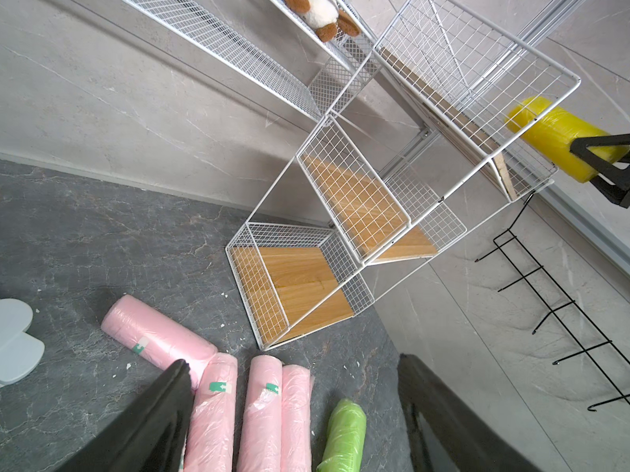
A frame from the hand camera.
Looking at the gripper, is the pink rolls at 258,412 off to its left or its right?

Left, I think.

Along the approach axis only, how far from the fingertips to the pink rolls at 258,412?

Approx. 13.8 centimetres.

